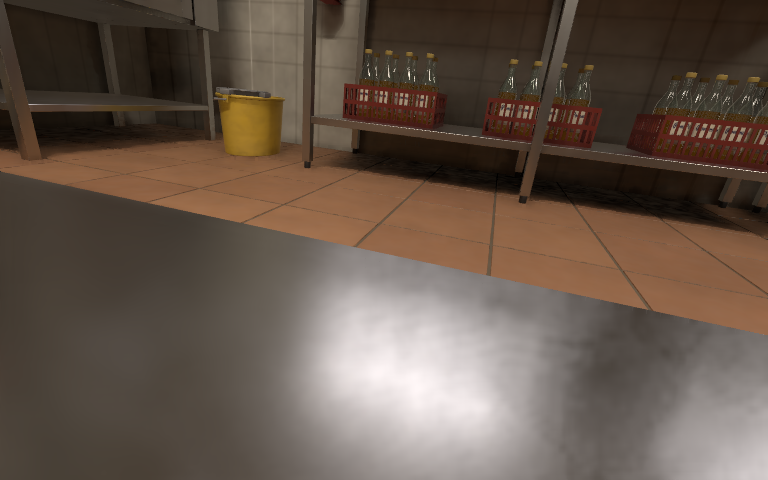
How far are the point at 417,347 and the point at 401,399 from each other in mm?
33

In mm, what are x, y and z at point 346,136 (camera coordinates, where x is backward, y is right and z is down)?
(-2147, -221, -610)

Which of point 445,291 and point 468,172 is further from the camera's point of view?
point 468,172

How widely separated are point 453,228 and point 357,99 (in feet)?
2.941

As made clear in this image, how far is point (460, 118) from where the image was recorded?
1.930 meters

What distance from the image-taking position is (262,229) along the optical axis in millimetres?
283

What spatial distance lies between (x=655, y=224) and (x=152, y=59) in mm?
2908

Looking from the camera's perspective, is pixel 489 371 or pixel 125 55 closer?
pixel 489 371

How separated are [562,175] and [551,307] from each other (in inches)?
74.40

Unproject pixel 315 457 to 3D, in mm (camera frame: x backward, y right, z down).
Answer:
(-112, -21, 67)

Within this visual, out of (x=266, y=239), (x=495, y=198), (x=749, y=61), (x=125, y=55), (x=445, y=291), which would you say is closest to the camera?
(x=445, y=291)

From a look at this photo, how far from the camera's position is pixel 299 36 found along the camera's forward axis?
2.039 m

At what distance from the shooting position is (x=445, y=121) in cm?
195.7

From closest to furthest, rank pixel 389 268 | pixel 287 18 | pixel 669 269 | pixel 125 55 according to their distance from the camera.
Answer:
1. pixel 389 268
2. pixel 669 269
3. pixel 287 18
4. pixel 125 55

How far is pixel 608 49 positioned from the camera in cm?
165.1

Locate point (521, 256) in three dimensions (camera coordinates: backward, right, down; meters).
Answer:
(-0.877, 0.331, 0.040)

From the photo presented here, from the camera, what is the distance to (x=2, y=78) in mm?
1170

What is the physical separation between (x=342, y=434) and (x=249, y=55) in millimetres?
2474

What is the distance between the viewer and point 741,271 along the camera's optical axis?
92.7cm

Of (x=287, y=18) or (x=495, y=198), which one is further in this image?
(x=287, y=18)

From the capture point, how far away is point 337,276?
22.3 centimetres

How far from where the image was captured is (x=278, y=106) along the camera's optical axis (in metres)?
1.758

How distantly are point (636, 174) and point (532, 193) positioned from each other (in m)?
0.641
